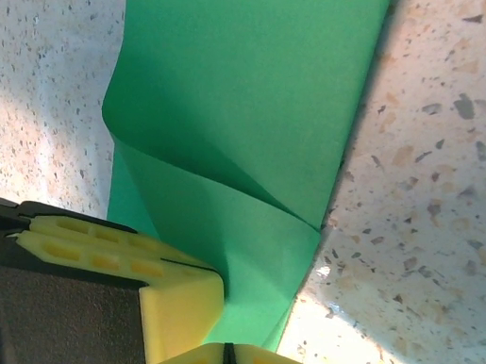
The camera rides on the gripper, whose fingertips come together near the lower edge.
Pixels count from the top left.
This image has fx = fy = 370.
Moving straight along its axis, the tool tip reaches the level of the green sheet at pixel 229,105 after 4.8 centimetres.
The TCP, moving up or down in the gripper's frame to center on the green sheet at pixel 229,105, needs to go 5.5 centimetres up.
